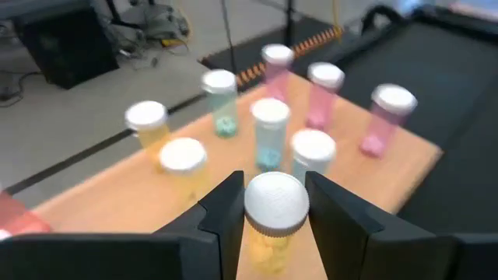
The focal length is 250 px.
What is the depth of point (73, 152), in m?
1.452
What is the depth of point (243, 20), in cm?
265.8
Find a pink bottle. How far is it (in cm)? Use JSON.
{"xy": [394, 102], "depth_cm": 18.8}
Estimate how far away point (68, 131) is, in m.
1.575
